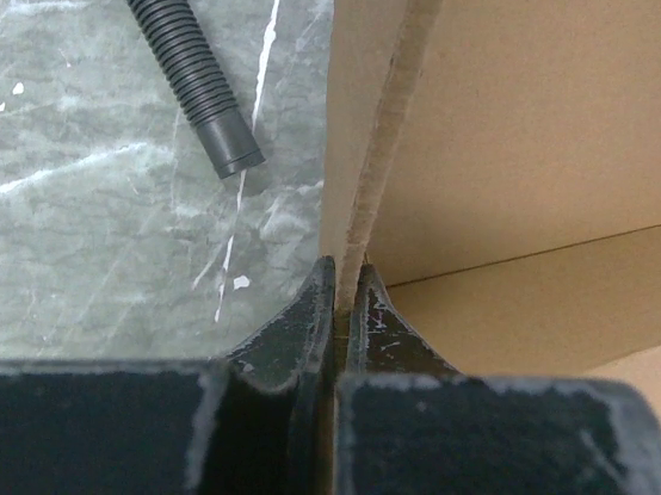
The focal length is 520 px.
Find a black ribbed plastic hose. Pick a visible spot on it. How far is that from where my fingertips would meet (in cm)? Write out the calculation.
Where the fingertips would meet: pixel (352, 272), depth: about 14.9 cm
Black ribbed plastic hose: pixel (165, 26), depth: about 22.8 cm
Forward = object depth - fingertip depth = 22.8 - 14.9 = 7.9 cm
Right of the fingertips: about -8.7 cm
Down from the fingertips: about -10.0 cm
Distance = sqrt(forward^2 + right^2 + down^2) = sqrt(7.9^2 + (-8.7)^2 + (-10.0)^2) = 15.4 cm
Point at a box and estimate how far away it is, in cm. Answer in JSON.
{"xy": [600, 197], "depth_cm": 20.5}
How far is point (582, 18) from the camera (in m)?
0.142
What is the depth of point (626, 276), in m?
0.225
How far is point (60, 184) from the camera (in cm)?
22.3
